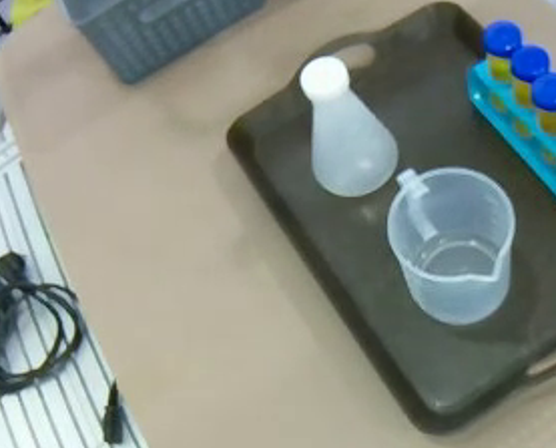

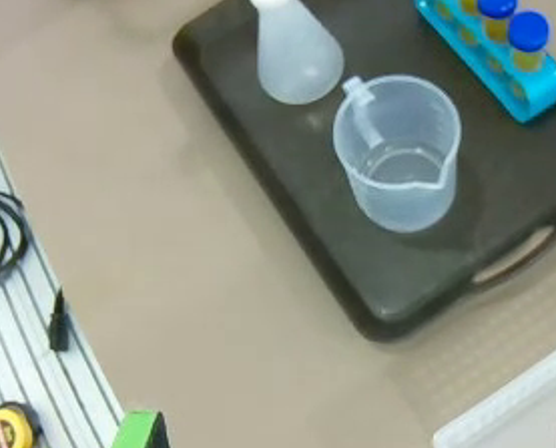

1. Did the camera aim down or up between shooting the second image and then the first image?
up
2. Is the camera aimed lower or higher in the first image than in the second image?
higher
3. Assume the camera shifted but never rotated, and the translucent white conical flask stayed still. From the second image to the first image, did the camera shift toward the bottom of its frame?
no
